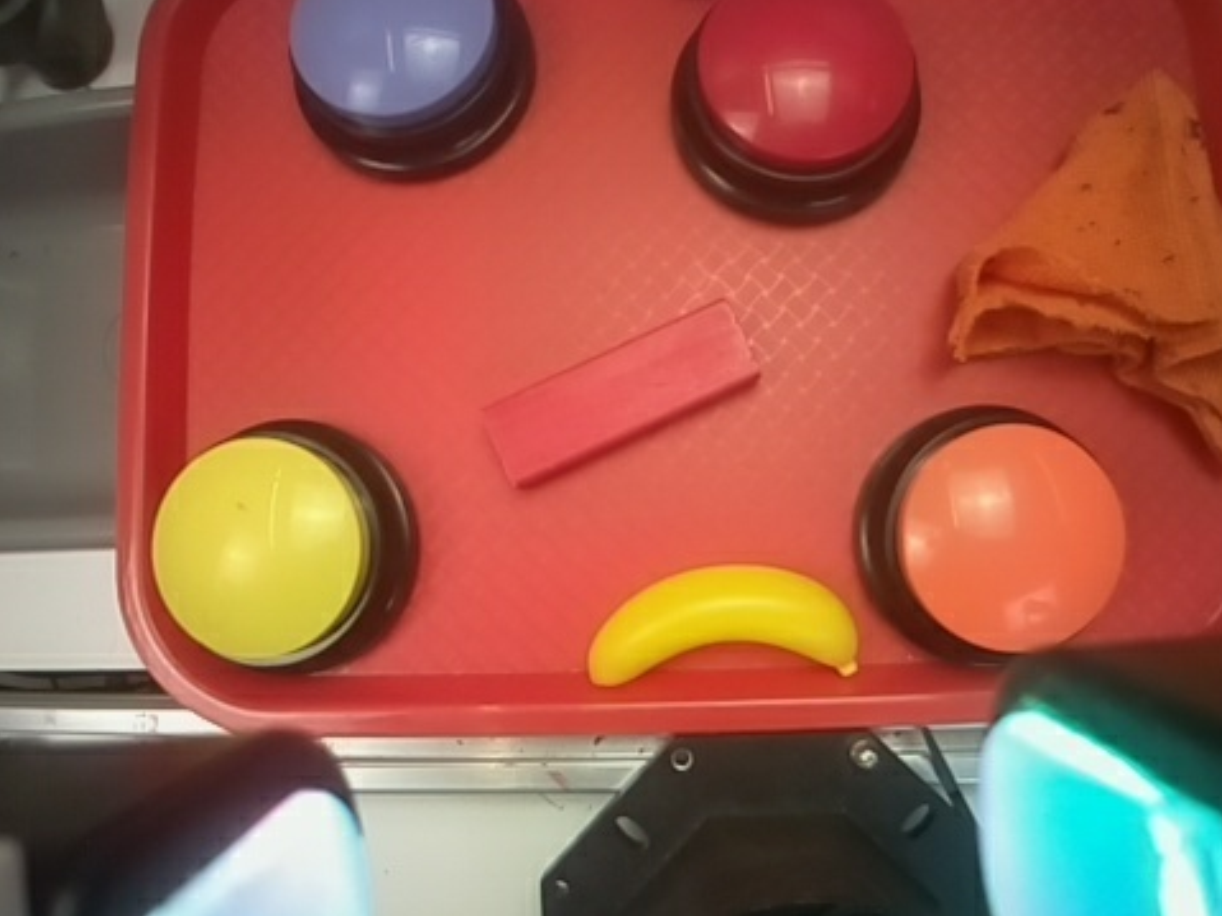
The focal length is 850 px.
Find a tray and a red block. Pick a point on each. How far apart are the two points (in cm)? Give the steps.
Tray: at (427, 292), depth ≈ 29.3 cm
Red block: at (621, 391), depth ≈ 28.1 cm
Offset across the image ≈ 7.8 cm
Depth offset = 29.3 - 28.1 = 1.2 cm
Distance = √(offset across the image² + depth offset²) = √(7.8² + 1.2²) = 7.9 cm
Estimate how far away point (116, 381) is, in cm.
29.2
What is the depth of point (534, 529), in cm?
28.8
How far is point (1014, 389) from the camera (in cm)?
29.6
